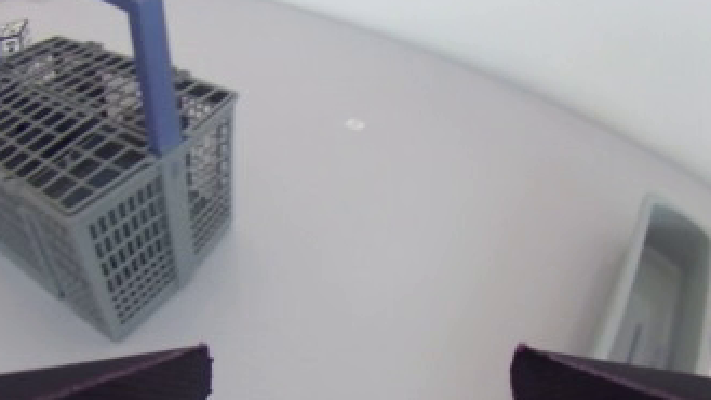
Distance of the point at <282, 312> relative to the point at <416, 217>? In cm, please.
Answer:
~15.7 centimeters.
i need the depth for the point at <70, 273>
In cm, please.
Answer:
~25.6 centimeters.
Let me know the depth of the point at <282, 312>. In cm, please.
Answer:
~33.5 centimeters.
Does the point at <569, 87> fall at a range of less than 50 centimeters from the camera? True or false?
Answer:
False.
